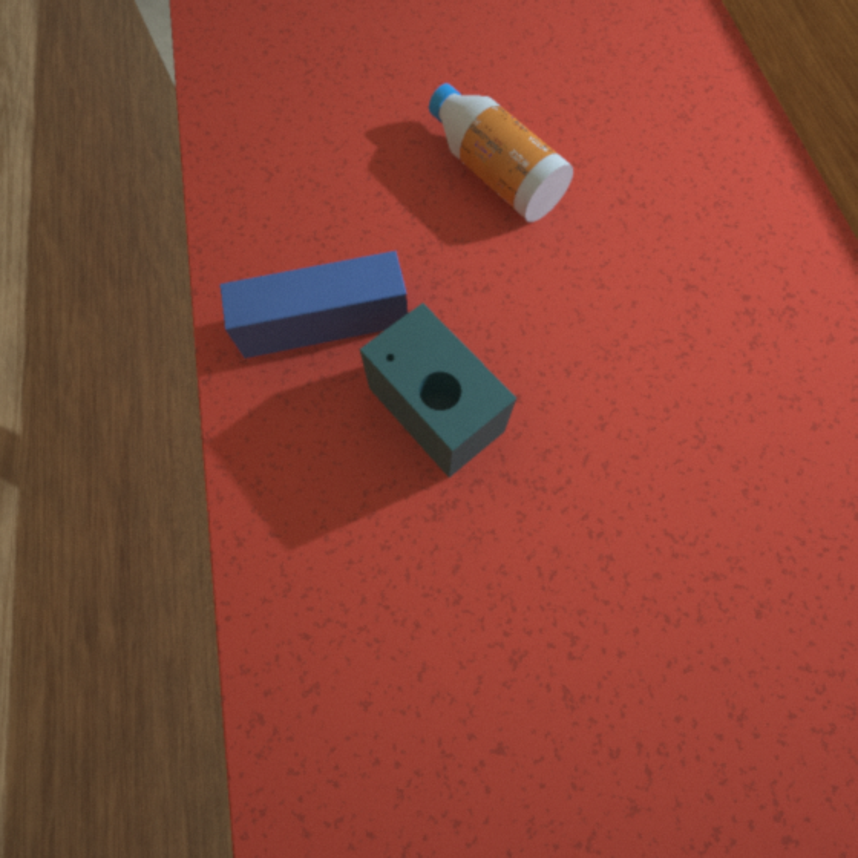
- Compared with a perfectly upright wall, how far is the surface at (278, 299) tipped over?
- 90°
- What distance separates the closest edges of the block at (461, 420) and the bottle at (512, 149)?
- 148 millimetres
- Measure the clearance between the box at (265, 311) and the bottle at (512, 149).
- 122 millimetres
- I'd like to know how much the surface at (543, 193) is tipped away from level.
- 89°
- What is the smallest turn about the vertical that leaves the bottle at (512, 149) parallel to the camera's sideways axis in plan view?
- 50°
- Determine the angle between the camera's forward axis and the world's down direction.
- 20°
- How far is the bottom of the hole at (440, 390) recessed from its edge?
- 36 millimetres
